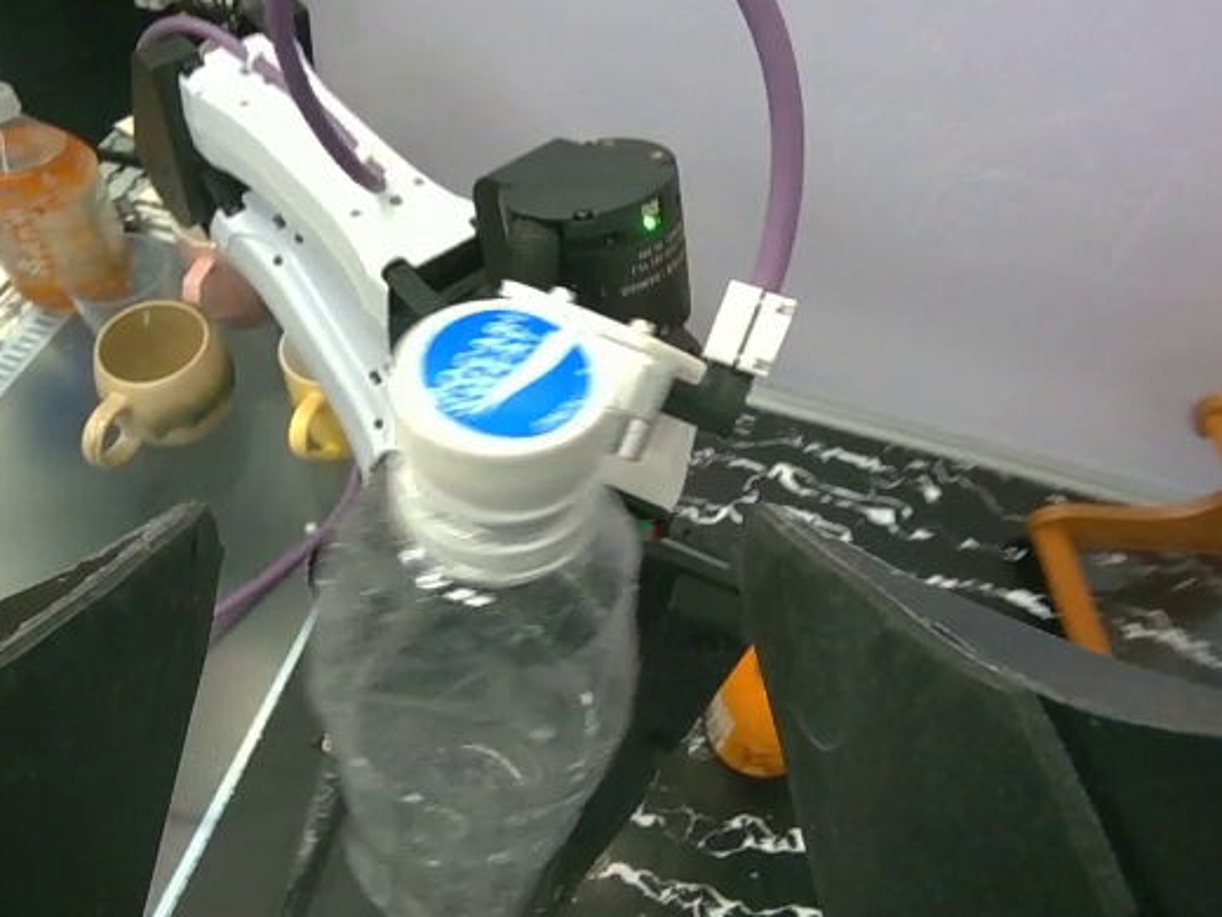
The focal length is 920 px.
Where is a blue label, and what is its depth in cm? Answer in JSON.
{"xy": [501, 367], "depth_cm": 12.0}
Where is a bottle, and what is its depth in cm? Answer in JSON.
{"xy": [475, 650], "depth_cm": 14.8}
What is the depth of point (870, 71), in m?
0.591
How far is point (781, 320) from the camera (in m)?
0.199
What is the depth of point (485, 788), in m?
0.170
